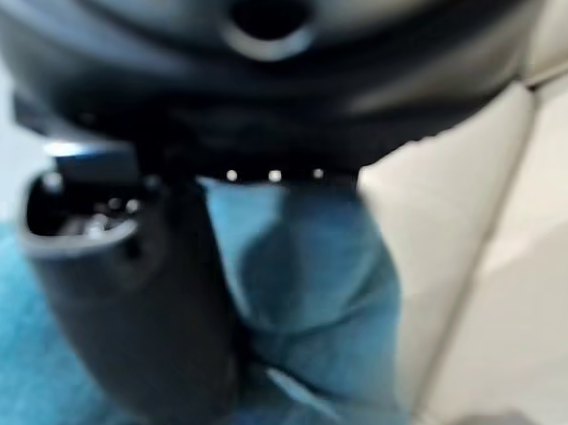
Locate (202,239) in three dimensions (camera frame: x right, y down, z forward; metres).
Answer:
(-0.019, 0.006, 0.066)

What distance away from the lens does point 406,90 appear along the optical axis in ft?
0.171

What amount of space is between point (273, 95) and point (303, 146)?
0.016 m

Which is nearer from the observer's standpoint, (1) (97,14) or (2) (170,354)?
(1) (97,14)

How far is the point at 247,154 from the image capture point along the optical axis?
0.065 metres

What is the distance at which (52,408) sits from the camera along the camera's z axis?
0.068 m

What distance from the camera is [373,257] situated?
8.8cm

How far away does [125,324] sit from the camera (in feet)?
0.179

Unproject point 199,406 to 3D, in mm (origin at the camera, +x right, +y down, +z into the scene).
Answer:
(-21, 49, 70)

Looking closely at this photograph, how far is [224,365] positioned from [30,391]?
0.157 feet

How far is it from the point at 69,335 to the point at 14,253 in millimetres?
56

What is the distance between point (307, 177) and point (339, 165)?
0.042 ft

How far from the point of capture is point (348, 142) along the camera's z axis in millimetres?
63

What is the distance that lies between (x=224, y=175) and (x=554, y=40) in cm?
42.9

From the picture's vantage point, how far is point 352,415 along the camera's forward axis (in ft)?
0.298

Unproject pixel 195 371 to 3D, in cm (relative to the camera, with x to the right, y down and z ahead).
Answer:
(-2.1, 3.7, 6.6)

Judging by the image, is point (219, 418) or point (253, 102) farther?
point (219, 418)

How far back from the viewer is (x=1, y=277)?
85 mm

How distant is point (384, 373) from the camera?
96 millimetres

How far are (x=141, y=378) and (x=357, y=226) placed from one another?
67 mm

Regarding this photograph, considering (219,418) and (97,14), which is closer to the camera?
(97,14)
